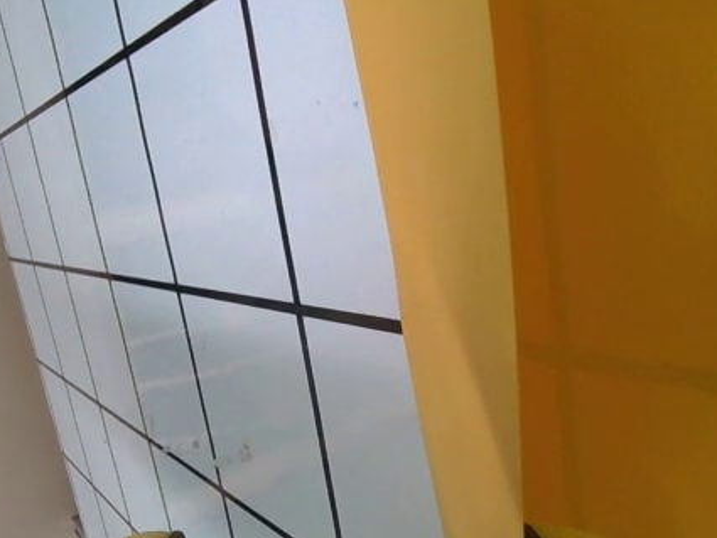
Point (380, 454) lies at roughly 19.6 centimetres from the camera.
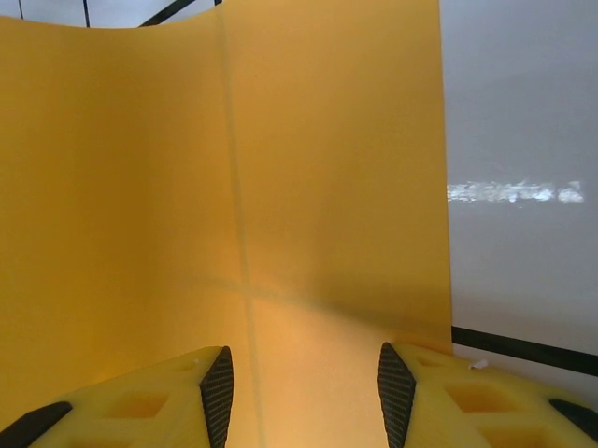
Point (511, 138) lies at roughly 6.8 centimetres from the camera.
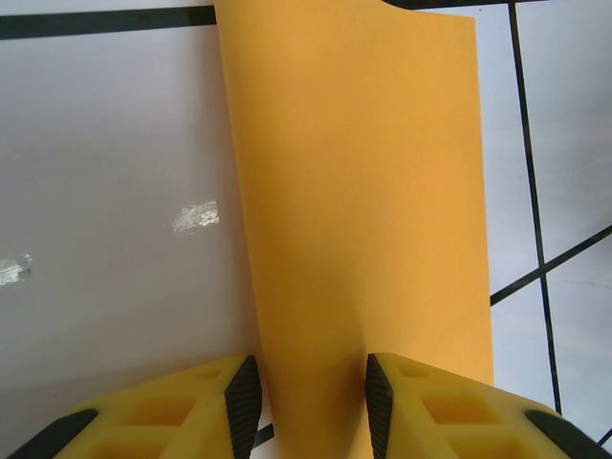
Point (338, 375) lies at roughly 9.7 centimetres from the camera.
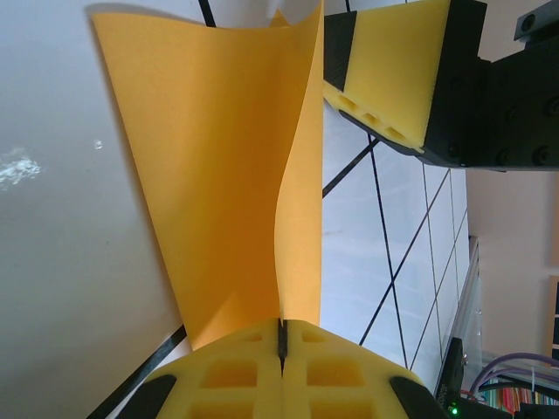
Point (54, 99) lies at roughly 7.1 centimetres from the camera.
